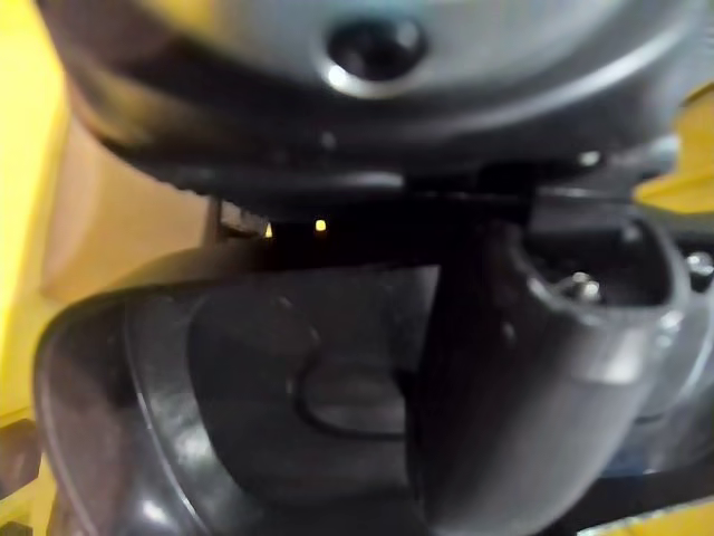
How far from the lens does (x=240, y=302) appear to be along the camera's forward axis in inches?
4.59

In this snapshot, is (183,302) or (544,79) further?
(183,302)

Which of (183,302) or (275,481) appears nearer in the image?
(183,302)

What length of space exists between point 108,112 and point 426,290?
8.5 centimetres

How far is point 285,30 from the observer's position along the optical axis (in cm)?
3.8

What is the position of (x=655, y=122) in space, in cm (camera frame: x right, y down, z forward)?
(3.9, -2.3, 4.6)

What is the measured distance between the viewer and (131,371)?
123 mm

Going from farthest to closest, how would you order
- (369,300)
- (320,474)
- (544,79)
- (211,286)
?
(320,474) → (369,300) → (211,286) → (544,79)

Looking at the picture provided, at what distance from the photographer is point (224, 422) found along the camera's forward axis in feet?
0.459

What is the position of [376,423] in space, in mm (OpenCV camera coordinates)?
(2, 57, 137)

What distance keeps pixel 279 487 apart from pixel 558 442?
13.3 cm

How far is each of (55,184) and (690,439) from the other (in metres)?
0.906

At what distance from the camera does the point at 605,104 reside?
0.044 meters

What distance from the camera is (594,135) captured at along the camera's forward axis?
48 mm

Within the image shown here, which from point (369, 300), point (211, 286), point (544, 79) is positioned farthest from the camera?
point (369, 300)

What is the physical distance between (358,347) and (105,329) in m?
0.083

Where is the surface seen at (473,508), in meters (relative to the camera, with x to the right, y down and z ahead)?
(0.020, 0.044, 0.067)

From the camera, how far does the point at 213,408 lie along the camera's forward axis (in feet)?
0.453

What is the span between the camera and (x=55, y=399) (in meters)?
0.102

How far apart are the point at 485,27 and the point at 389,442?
0.139 m

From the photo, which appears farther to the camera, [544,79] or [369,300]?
[369,300]

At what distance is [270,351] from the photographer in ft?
0.411

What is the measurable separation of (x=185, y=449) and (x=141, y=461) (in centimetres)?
1.6
